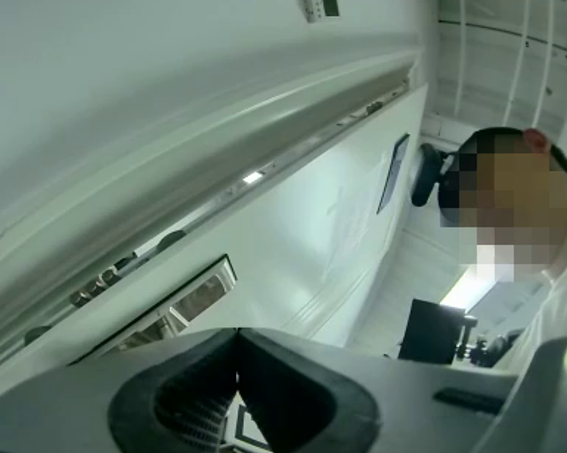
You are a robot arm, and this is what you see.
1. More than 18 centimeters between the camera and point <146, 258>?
yes
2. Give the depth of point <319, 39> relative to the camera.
31.5 centimeters
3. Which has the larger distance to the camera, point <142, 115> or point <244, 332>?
point <142, 115>
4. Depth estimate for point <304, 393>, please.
6.8 centimeters
